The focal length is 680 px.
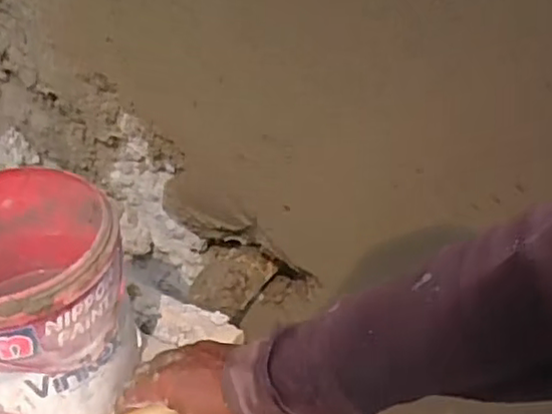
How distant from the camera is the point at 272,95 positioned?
68.6cm

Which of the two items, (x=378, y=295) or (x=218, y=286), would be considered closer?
(x=378, y=295)

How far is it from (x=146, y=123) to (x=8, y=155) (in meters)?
0.33

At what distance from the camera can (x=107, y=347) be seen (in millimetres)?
583

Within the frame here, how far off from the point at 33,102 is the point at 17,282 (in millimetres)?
326

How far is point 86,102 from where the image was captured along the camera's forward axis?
0.86 meters

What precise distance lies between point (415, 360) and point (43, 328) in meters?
0.28

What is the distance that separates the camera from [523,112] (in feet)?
1.89

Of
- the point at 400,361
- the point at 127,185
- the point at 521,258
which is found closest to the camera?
the point at 521,258

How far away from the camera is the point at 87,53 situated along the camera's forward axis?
2.633 ft

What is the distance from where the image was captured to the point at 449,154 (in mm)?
625

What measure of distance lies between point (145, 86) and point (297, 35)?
0.24 meters

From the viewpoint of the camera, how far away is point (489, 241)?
1.301 ft

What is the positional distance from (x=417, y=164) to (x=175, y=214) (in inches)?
14.47

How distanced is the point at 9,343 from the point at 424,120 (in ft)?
1.32

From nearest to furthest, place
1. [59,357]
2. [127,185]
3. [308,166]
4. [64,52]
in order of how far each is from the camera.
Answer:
[59,357] < [308,166] < [64,52] < [127,185]

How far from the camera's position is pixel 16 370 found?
1.739 ft

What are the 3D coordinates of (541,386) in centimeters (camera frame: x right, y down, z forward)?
(15.3, 10.4, 39.7)

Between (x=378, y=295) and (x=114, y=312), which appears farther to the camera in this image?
(x=114, y=312)

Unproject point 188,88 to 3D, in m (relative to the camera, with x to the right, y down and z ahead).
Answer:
(-0.096, -0.128, 0.743)

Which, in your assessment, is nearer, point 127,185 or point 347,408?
point 347,408

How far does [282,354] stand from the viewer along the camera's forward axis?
0.51 m

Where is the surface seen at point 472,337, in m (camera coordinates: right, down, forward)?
(0.122, 0.082, 0.427)
